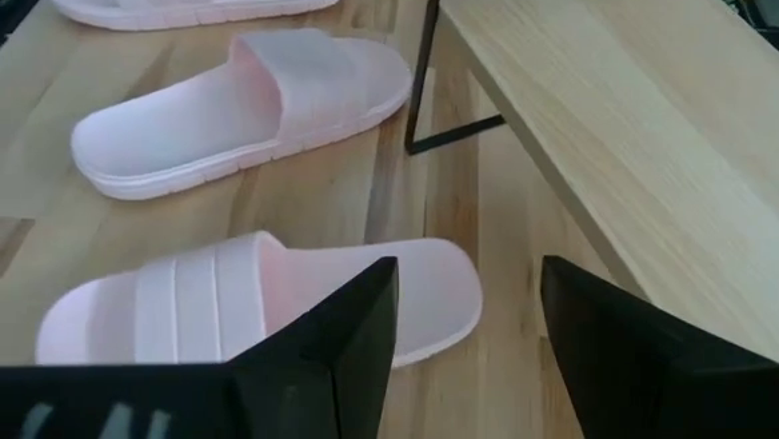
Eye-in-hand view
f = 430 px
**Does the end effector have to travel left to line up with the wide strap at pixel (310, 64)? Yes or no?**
yes

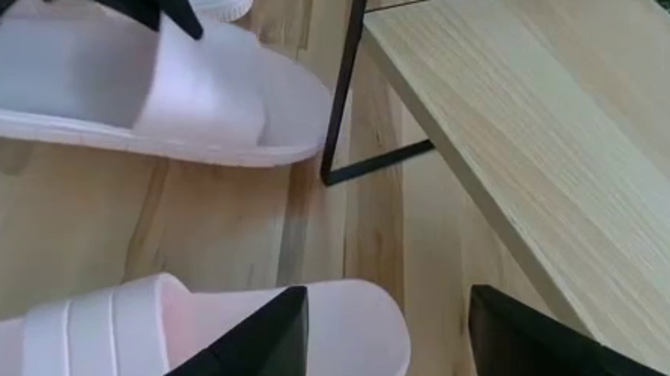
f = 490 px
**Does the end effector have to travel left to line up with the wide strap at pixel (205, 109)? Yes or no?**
yes

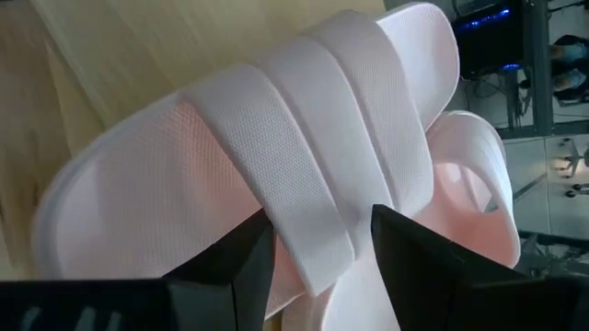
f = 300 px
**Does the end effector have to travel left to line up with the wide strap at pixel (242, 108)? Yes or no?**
yes

